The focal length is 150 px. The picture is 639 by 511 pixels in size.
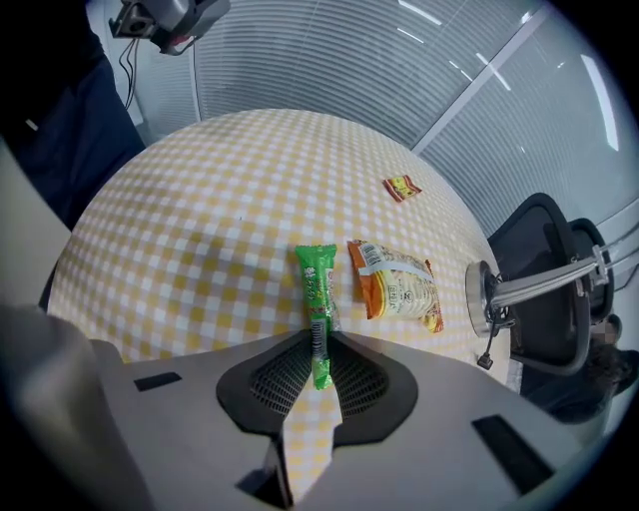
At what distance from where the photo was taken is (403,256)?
0.138 meters

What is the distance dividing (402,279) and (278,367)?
0.341 ft

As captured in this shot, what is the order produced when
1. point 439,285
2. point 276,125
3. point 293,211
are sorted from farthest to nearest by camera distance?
point 276,125 > point 439,285 > point 293,211

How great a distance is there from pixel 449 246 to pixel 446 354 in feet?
0.602

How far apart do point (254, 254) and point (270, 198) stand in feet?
0.209

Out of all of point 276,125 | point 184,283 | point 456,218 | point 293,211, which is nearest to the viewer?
point 184,283

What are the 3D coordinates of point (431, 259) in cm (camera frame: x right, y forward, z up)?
(16.4, 19.2, -0.5)

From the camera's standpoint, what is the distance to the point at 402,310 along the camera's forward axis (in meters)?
0.104

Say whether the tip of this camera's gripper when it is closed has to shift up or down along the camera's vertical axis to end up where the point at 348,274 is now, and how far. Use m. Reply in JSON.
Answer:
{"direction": "up", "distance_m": 0.036}

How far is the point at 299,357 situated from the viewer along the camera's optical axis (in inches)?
3.43

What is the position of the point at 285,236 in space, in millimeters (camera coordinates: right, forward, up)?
(-33, 138, 19)

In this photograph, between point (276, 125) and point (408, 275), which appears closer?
point (408, 275)

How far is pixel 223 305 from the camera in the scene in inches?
4.01

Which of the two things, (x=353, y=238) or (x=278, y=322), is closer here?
(x=278, y=322)

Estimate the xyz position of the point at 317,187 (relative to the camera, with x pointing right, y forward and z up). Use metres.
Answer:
(-0.004, 0.172, 0.084)

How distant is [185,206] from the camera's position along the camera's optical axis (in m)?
0.116

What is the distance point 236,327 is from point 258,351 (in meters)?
0.044

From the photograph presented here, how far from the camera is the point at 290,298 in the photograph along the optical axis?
0.392 feet

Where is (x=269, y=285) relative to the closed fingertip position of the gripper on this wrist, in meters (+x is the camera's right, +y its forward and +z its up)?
(-0.034, 0.011, 0.029)

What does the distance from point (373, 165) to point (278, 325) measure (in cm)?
28.0

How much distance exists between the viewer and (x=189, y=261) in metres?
0.103

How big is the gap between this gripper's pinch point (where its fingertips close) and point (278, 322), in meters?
0.026

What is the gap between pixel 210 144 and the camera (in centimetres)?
15.1

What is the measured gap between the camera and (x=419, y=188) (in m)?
0.263

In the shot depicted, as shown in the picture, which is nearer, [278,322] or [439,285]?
[278,322]

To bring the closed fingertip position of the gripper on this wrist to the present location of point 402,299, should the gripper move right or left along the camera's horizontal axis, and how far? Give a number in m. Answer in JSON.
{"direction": "right", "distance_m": 0.069}

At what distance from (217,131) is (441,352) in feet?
1.466
